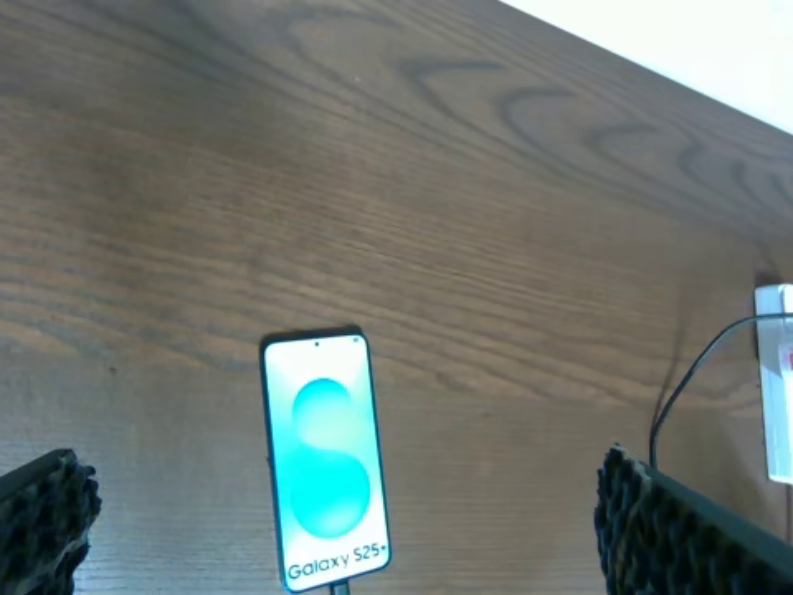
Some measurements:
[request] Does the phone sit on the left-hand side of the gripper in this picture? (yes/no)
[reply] Yes.
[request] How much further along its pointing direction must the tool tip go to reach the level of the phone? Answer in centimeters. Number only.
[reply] 20.5
